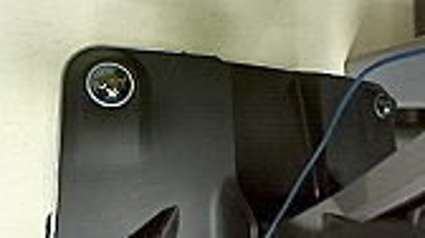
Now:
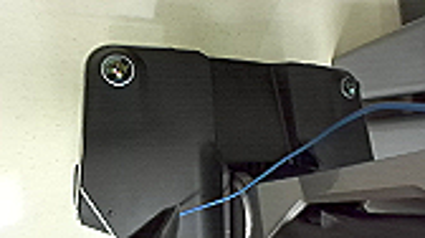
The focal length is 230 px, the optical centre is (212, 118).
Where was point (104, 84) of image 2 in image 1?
[91, 105]
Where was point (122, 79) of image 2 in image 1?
[117, 98]
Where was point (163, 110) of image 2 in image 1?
[170, 137]
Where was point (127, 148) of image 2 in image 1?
[121, 192]
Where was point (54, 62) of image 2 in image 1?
[22, 53]
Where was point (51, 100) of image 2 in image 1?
[18, 102]
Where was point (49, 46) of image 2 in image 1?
[15, 32]
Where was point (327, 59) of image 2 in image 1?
[340, 61]
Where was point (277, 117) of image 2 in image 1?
[302, 139]
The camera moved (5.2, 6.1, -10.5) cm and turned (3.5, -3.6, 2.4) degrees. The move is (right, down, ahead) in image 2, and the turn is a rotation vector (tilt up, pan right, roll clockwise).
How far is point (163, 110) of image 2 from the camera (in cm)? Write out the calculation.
Same point in image 1: (170, 137)
Lens distortion: small
Corrected for the turn = (170, 137) rotated by (-3.5, 3.6, -2.4) degrees = (186, 152)
Parallax in y = 152 − 110 = 42 px
Pixels from centre = 152 − 118 = 34 px
Depth = (focal length × move down − pixels from centre × move ahead) ÷ parallax = (230 × 6.1 − 34 × (-10.5)) ÷ 42 = (1403 − (-357)) ÷ 42 = 1760 ÷ 42 = 41.9 cm
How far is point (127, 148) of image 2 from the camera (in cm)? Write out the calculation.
Same point in image 1: (121, 192)
Lens distortion: small
Corrected for the turn = (121, 192) rotated by (-3.5, 3.6, -2.4) degrees = (139, 209)
Parallax in y = 209 − 148 = 61 px
Pixels from centre = 209 − 118 = 91 px
Depth = (focal length × move down − pixels from centre × move ahead) ÷ parallax = (230 × 6.1 − 91 × (-10.5)) ÷ 61 = (1403 − (-955.5)) ÷ 61 = 2358.5 ÷ 61 = 38.7 cm
